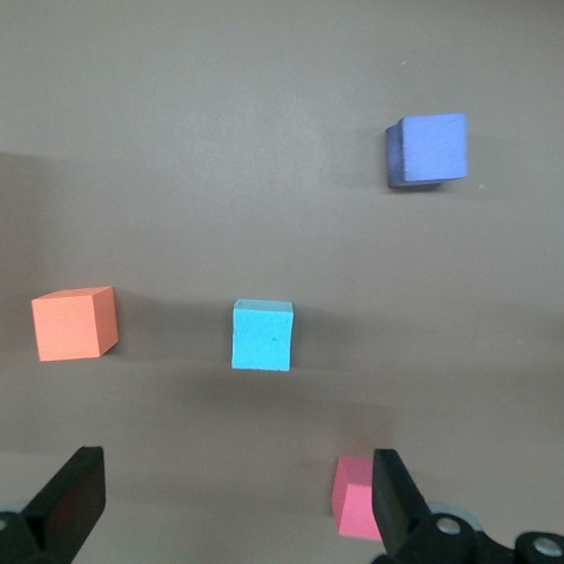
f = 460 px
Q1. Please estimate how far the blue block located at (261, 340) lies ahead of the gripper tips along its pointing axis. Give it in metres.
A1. The blue block located at (261, 340): 0.283 m.

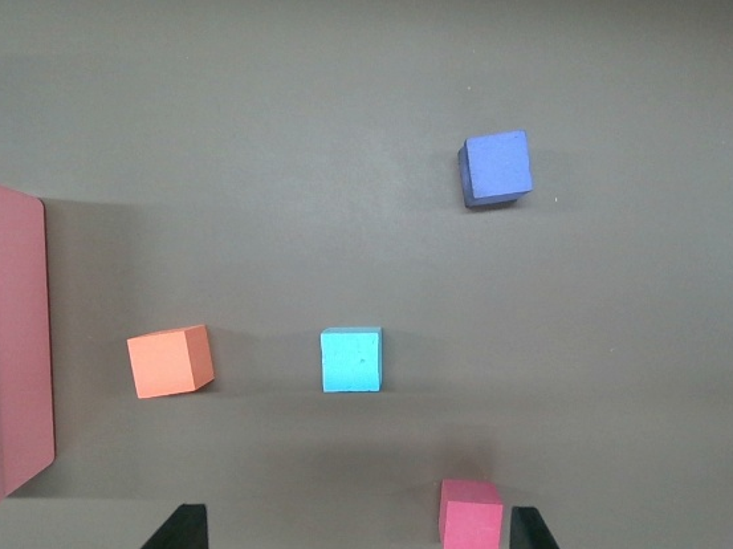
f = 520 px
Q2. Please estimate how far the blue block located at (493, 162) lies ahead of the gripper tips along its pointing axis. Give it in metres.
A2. The blue block located at (493, 162): 0.355 m.

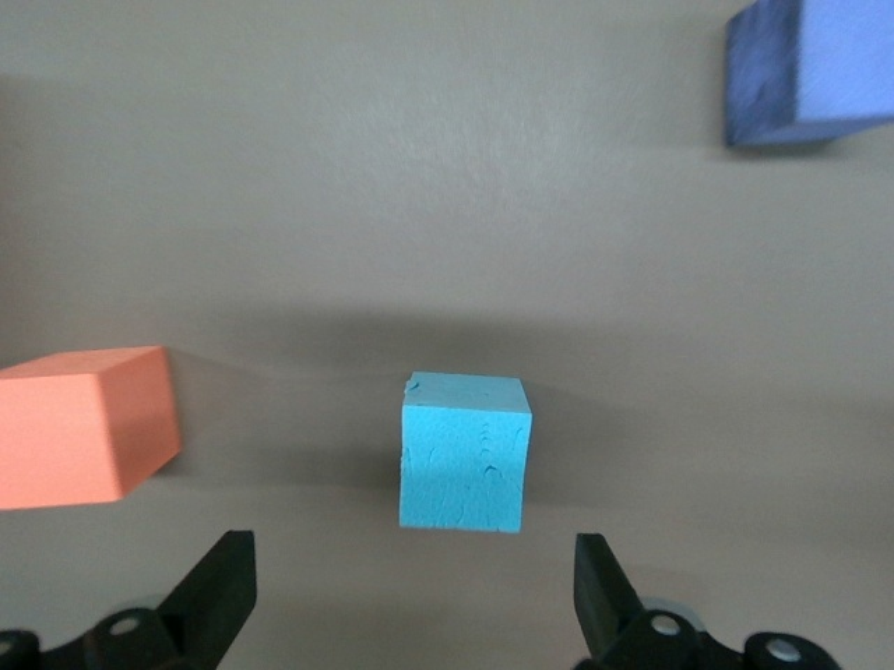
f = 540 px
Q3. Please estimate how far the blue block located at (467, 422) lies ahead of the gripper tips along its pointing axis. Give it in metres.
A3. The blue block located at (467, 422): 0.084 m.

